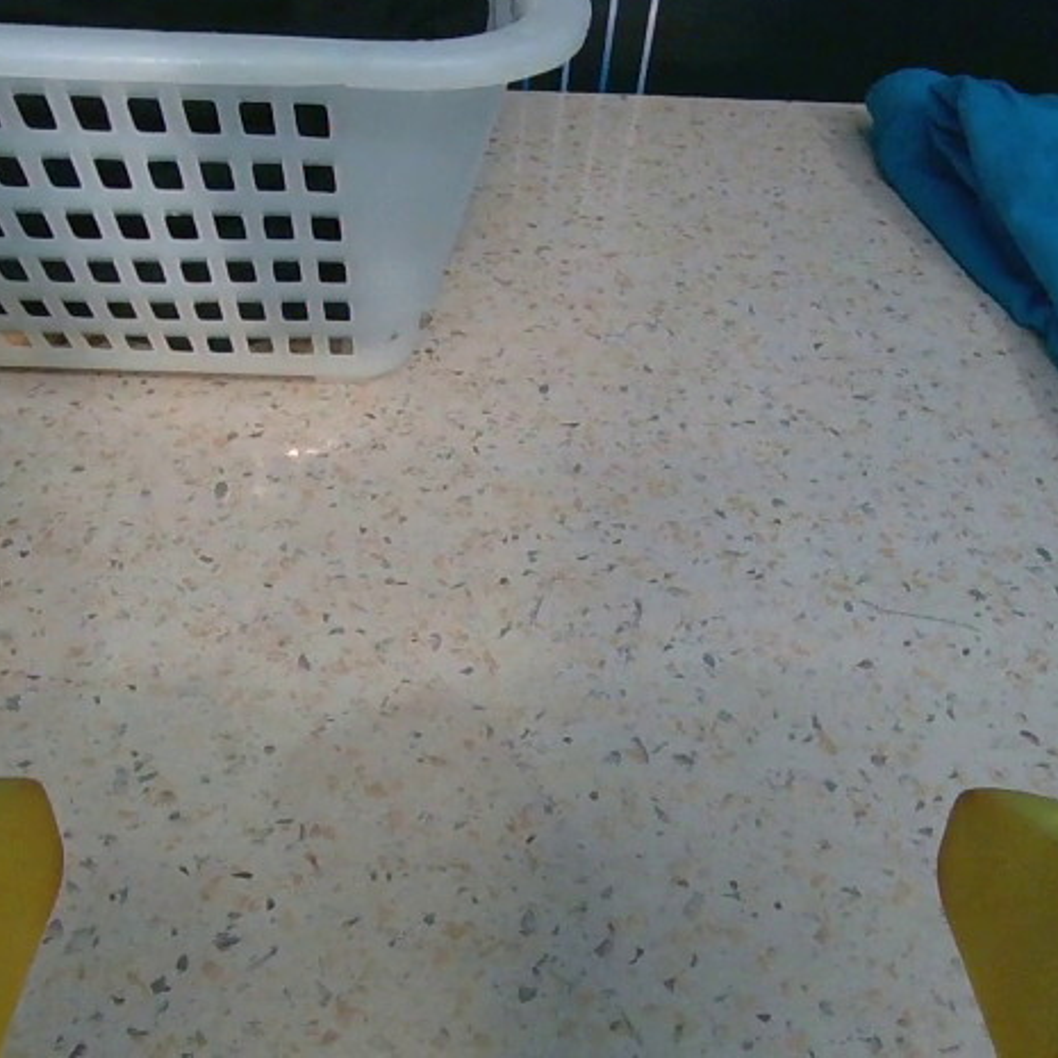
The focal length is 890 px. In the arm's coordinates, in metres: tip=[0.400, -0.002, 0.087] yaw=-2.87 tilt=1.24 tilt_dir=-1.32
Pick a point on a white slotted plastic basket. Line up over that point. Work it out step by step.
White slotted plastic basket: pixel (96, 194)
Spot straight below the gripper: (464, 1027)
Gap right in the picture ≈ -0.084 m
Gap up in the picture ≈ 0.134 m
Picture right, in the arm's axes = (cos(yaw), sin(yaw)) = (cos(-2.87), sin(-2.87)) = (-0.963, -0.268)
Picture up, in the arm's axes = (-sin(yaw), cos(yaw)) = (0.268, -0.963)
Move = gap right · picture right + gap up · picture up = -0.084 · (-0.963, -0.268) + 0.134 · (0.268, -0.963) = (0.117, -0.107) m
New position = tip + move = (0.400, -0.002) + (0.117, -0.107) = (0.517, -0.109) m
Length of the move = √(0.117² + (-0.107)²) = 0.159 m
Already lined up (within 0.02 m)? 0.159 ≥ 0.02, so no
